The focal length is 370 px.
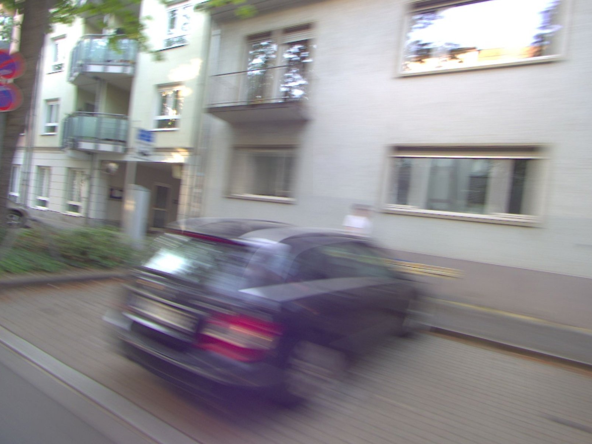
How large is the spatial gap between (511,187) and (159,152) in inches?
472

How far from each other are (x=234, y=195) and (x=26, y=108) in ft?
19.6

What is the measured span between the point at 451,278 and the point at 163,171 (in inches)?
581

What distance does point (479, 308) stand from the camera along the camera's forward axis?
7360 millimetres

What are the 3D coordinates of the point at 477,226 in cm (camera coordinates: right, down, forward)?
(377, 9, 754)

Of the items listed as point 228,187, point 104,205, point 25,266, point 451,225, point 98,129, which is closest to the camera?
point 25,266

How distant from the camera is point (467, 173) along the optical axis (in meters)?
12.8

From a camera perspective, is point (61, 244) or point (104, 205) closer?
point (61, 244)

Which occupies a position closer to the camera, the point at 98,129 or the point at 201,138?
the point at 201,138

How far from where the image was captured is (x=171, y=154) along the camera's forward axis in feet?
41.2

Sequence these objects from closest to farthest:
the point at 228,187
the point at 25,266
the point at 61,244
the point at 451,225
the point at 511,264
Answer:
the point at 25,266 → the point at 61,244 → the point at 511,264 → the point at 451,225 → the point at 228,187

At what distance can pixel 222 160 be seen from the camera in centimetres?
1136

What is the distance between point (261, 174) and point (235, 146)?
9.27ft

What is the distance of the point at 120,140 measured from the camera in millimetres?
13714

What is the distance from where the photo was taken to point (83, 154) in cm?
1500

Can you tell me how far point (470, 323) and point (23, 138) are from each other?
7.92 meters

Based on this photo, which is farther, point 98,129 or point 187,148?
point 98,129

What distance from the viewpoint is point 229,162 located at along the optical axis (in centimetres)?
1121

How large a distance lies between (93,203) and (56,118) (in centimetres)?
564

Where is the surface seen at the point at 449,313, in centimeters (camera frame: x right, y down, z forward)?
(280, 161, 661)

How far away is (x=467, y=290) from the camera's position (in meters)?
7.51

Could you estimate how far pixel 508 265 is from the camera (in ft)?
23.6

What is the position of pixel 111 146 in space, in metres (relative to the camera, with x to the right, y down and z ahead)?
(-6.91, -2.70, 13.77)
